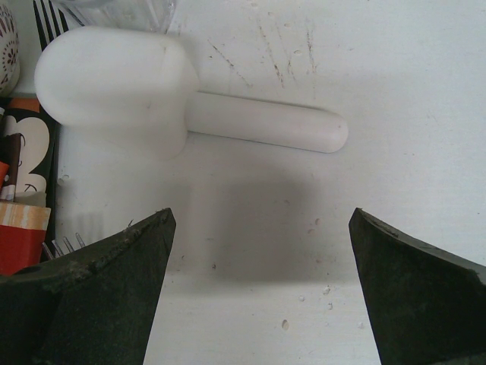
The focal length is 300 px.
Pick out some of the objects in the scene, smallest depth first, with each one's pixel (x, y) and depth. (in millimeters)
1. white rubber spatula: [135, 92], 159 mm
2. red and beige box: [23, 228], 161 mm
3. white patterned cup: [10, 68], 176 mm
4. metal fork: [58, 250], 178 mm
5. cartoon print book: [26, 118], 188 mm
6. metal fork: [51, 21], 207 mm

